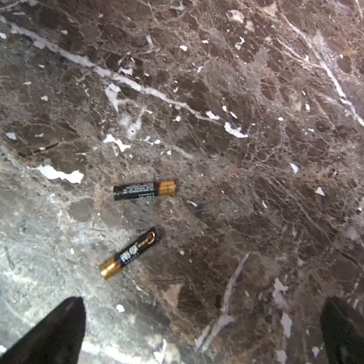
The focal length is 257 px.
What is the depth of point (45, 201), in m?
0.178
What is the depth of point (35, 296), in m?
0.167
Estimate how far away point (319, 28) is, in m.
0.246
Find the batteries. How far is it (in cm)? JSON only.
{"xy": [145, 190], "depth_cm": 18.1}
